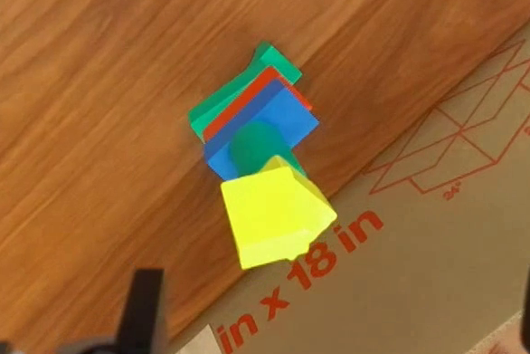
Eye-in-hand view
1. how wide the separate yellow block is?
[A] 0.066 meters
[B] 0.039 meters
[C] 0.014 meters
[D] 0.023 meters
[B] 0.039 meters
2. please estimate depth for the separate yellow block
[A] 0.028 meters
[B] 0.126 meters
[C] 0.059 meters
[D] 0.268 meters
[D] 0.268 meters
